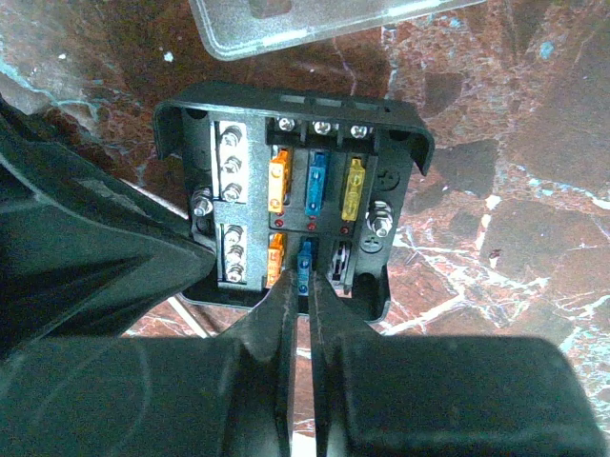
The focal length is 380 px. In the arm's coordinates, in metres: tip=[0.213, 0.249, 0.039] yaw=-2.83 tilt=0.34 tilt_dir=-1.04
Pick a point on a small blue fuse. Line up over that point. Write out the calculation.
Small blue fuse: pixel (305, 262)
Spot straight below the gripper: (300, 237)
Offset right in the image ≈ 0.005 m
Offset up in the image ≈ 0.008 m, ignoring height (the point only appears below the landing spot because of the viewpoint)
Image right, in the arm's axes = (cos(yaw), sin(yaw)) = (cos(-2.83), sin(-2.83)) = (-0.952, -0.307)
Image up, in the arm's axes = (-sin(yaw), cos(yaw)) = (0.307, -0.952)
Move = offset right * image right + offset up * image up = 0.005 * (-0.952, -0.307) + 0.008 * (0.307, -0.952) = (-0.002, -0.009) m
Goal = tip + move = (0.213, 0.249) + (-0.002, -0.009) = (0.211, 0.240) m
Distance to move = sqrt((-0.002)^2 + (-0.009)^2) = 0.009 m
Lined up before the move (within 0.02 m)? 0.009 < 0.02, so yes
